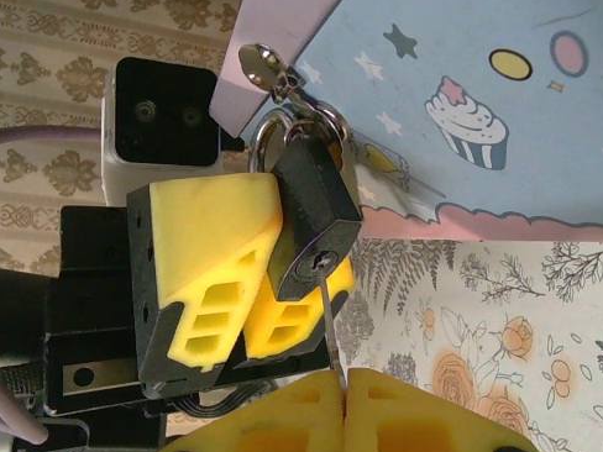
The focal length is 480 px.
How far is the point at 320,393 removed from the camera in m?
0.080

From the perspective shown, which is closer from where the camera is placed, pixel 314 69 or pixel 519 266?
pixel 314 69

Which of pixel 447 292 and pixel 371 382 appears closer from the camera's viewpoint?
pixel 371 382

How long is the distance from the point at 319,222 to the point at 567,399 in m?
0.132

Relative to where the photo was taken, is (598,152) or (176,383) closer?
(598,152)

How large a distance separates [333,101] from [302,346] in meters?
0.085

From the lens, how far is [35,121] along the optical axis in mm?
719

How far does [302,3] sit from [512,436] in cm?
8.0

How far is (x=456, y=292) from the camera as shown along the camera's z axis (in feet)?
0.811

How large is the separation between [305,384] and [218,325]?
5.7 cm

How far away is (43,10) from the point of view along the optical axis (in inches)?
28.21

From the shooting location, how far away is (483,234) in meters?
0.104

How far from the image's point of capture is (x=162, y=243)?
4.84 inches

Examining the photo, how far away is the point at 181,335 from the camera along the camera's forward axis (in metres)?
0.132

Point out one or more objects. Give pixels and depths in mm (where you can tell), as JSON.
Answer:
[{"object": "padlock", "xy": [315, 219], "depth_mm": 107}, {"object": "key", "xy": [331, 330]}, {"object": "tin", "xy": [556, 101], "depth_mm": 65}, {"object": "shiny steel shackle", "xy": [263, 140], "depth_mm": 136}]

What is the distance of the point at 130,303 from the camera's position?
0.168 metres

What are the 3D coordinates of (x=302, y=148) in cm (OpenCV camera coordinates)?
(0.0, -1.8, 11.5)

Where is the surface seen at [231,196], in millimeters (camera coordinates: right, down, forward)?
(-17, -7, 120)
